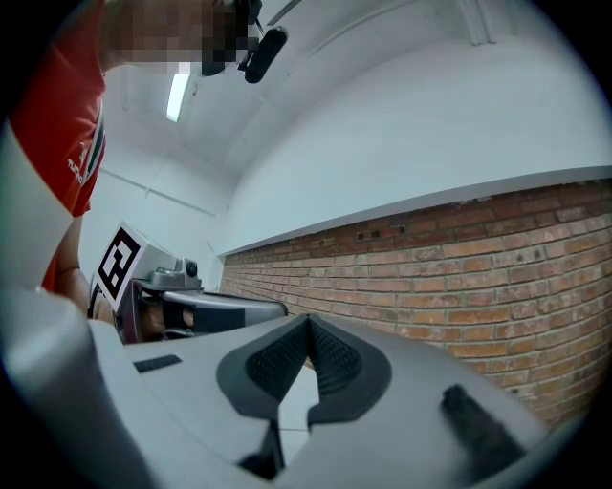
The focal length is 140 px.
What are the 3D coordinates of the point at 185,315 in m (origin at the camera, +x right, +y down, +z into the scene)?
(-0.100, 0.058, 0.090)

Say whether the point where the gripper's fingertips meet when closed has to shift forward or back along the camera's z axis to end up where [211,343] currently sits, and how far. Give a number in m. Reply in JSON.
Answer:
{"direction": "back", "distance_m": 0.055}

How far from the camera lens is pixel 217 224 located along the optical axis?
2.489 metres

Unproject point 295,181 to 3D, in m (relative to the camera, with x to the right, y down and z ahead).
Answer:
(-0.097, -0.481, 1.050)

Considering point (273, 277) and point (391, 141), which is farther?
point (273, 277)

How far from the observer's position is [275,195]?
1214mm

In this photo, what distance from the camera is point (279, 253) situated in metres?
1.180

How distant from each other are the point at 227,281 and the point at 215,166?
2397 millimetres

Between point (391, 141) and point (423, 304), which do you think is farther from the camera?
point (391, 141)

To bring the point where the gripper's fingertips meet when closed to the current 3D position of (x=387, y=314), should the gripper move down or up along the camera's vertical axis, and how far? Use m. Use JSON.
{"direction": "down", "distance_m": 0.232}

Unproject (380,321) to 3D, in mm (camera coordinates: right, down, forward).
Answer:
(299, 318, 518)

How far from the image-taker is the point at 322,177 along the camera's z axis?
2.724 feet

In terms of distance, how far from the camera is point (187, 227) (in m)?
2.095

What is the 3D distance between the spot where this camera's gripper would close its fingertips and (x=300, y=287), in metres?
0.821

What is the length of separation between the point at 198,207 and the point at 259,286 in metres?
2.146

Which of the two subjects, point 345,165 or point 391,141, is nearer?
point 391,141

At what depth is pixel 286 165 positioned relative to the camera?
4.171 ft

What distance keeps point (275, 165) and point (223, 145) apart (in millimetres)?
1702

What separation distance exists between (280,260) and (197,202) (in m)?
2.322

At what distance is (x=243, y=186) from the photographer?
90.50 inches

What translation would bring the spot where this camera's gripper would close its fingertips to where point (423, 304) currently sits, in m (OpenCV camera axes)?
(0.436, 0.169, 0.323)

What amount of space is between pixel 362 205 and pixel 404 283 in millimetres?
362

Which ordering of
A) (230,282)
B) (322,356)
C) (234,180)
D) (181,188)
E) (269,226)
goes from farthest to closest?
(234,180), (181,188), (230,282), (269,226), (322,356)

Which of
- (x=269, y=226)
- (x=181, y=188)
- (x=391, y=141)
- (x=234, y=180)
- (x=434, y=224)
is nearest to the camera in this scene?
(x=434, y=224)

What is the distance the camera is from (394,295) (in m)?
0.514

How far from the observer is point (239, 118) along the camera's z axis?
1.684m

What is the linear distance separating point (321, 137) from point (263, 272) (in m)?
1.271
